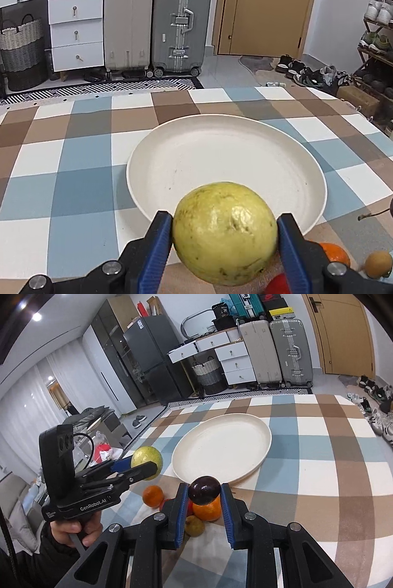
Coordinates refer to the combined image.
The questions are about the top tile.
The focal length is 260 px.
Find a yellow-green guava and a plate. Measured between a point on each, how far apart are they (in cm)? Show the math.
Yellow-green guava: pixel (225, 234), depth ≈ 9.8 cm
Plate: pixel (227, 156), depth ≈ 30.1 cm
Difference across the image ≈ 2.6 cm
Depth difference = 30.1 - 9.8 = 20.3 cm
Straight-line distance = √(difference across the image² + depth difference²) = √(2.6² + 20.3²) = 20.5 cm
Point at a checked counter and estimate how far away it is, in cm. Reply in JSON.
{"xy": [33, 190], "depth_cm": 21.8}
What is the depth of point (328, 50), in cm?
211.8
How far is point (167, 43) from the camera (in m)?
1.510
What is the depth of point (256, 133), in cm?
32.6
